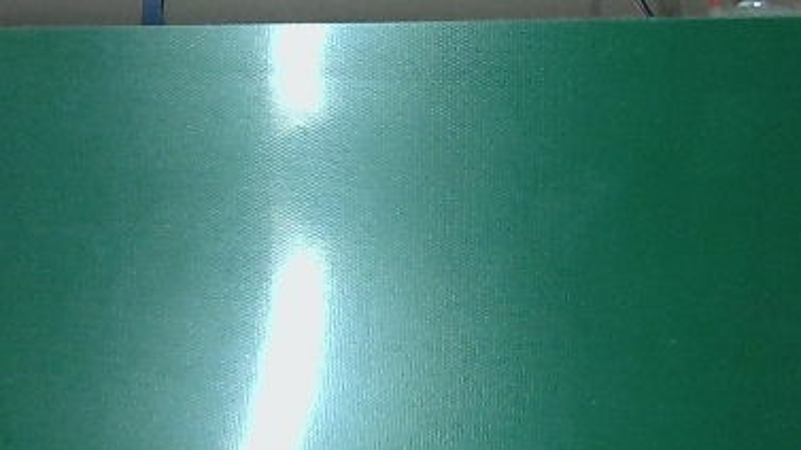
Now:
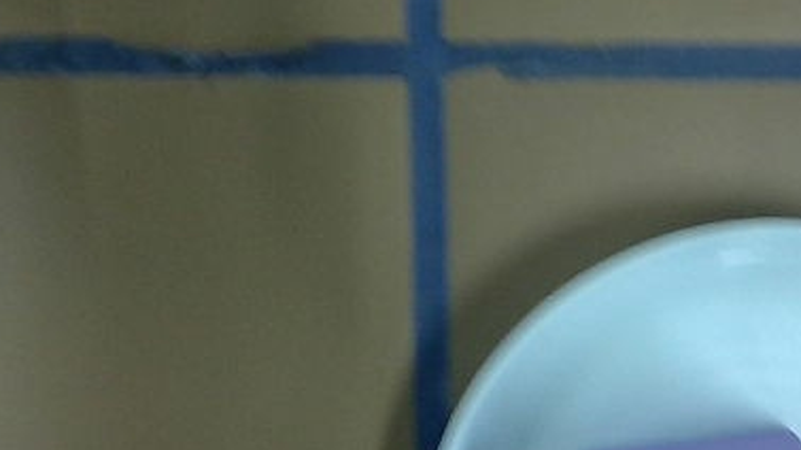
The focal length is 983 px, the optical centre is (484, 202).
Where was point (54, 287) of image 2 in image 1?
out of view
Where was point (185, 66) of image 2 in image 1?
out of view
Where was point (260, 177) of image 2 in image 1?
out of view
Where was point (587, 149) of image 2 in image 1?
out of view
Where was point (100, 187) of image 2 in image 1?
out of view
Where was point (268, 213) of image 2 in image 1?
out of view
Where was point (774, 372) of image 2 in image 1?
out of view
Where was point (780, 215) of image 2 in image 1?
out of view
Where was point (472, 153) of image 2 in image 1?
out of view
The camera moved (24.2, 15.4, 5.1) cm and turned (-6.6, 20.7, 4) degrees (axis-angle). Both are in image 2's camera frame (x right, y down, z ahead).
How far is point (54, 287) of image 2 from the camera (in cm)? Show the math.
Match in image 1: out of view, so can't triangulate
Estimated depth: about 27.6 cm
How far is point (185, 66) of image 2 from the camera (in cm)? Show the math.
Match in image 1: out of view, so can't triangulate
Estimated depth: about 26.8 cm
